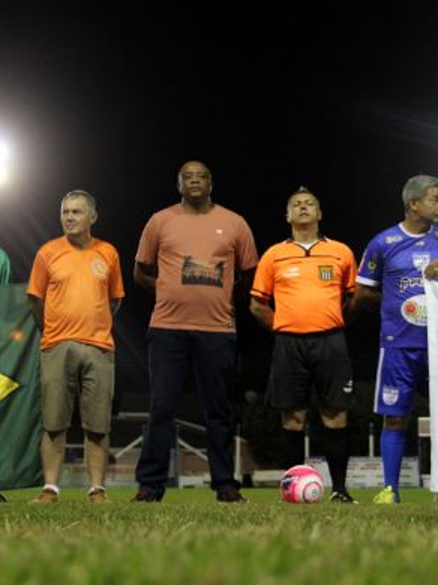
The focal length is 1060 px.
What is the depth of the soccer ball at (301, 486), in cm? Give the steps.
Opposite edges: (279, 485), (323, 485)
Real size ≈ 24.7 cm
Apparent size = 323 - 279 = 44 px
Depth = focal length * real size / apparent size = 1060 * 24.7 / 44 = 595.0 cm
